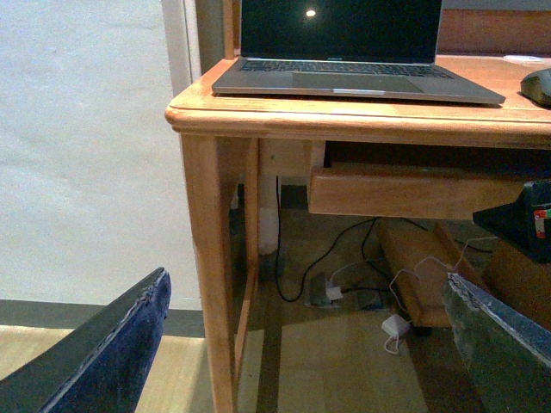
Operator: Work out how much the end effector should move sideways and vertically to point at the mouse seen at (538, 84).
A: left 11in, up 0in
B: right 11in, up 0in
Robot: B: right 11in, up 0in
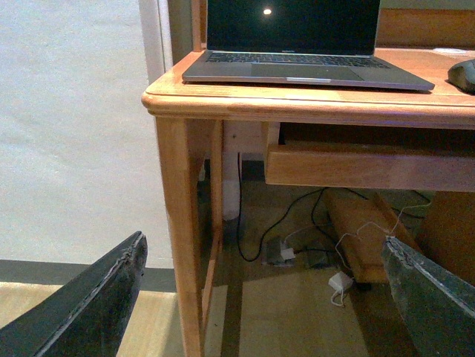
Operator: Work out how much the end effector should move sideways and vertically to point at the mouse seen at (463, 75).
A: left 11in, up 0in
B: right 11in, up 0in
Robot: B: right 11in, up 0in
